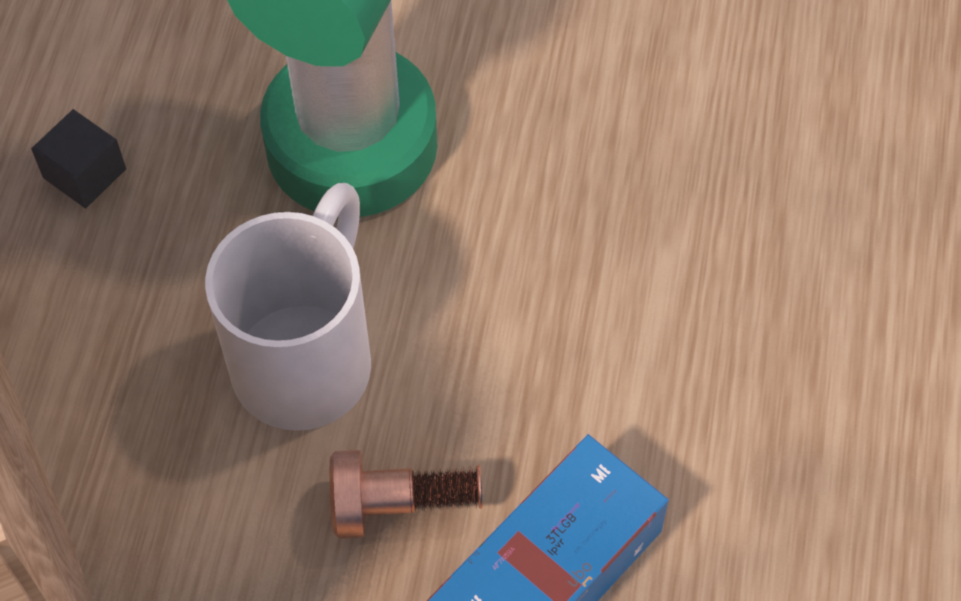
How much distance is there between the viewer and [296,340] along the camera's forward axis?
2.458ft

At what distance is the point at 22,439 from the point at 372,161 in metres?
0.211

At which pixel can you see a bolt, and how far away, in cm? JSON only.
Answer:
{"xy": [391, 491], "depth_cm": 77.7}

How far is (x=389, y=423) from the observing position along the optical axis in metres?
0.823

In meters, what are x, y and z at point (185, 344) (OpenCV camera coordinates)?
(-0.138, 0.021, 0.843)

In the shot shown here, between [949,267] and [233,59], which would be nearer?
[949,267]

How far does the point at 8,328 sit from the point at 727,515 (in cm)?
34.4

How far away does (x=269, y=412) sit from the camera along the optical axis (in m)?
0.809

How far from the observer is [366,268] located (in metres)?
0.861

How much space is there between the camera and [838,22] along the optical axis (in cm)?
92.9

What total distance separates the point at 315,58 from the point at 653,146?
0.201m

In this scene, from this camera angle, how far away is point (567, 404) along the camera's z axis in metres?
0.827

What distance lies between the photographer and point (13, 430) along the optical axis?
71.9cm

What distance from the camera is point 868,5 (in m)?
0.934

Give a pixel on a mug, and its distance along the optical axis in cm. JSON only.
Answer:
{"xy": [292, 300], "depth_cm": 84.2}

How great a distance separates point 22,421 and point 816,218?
1.260 ft

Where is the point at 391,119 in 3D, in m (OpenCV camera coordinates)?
(-0.042, -0.085, 0.851)
